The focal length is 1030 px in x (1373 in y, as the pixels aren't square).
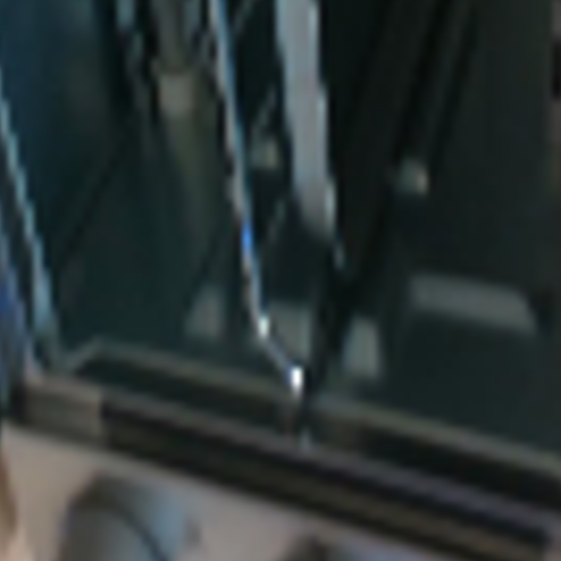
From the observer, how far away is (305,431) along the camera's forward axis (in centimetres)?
26.7

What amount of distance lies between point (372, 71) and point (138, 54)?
8.0 centimetres

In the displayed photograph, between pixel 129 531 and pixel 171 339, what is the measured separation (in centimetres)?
4.1

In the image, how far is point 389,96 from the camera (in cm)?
32.4

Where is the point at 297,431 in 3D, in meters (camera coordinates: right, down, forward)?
(0.004, 0.029, 0.267)

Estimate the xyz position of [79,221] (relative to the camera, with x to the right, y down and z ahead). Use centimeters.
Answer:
(-6.3, -1.4, 32.1)

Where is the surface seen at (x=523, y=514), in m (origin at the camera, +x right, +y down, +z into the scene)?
(0.056, 0.040, 0.247)

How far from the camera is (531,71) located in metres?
0.334

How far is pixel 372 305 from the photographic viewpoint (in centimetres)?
28.6

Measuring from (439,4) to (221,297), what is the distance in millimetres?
118

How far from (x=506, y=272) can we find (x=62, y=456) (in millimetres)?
127

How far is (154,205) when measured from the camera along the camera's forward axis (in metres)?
0.322

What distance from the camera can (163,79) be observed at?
0.347 m

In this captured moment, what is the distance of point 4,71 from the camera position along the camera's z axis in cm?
27.8

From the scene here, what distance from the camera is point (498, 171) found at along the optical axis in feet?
1.014

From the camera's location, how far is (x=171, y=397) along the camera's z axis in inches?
11.01

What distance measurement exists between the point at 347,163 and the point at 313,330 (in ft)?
0.138

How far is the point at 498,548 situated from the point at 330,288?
0.228 feet
